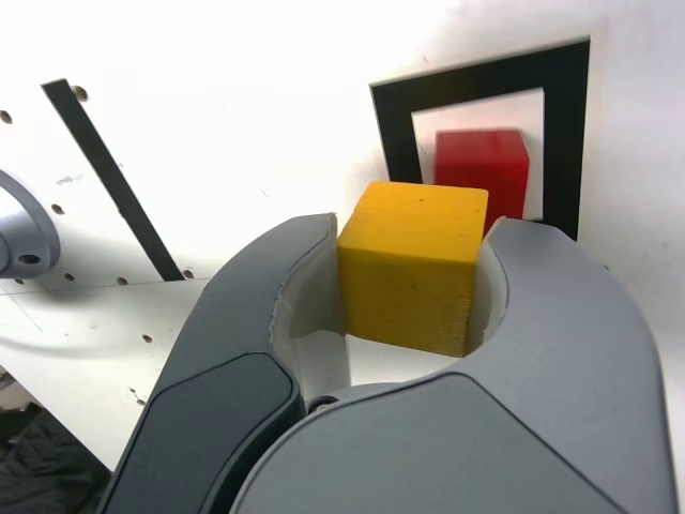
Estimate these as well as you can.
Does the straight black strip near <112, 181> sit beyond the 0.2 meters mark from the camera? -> yes
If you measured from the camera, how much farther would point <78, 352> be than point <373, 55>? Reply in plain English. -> Around 0.217 meters, I think.
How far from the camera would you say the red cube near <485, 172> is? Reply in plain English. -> 0.180 meters from the camera.
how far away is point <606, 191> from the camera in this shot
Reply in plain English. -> Looks like 0.214 meters.
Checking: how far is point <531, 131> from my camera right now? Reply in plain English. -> Looks like 0.204 meters.
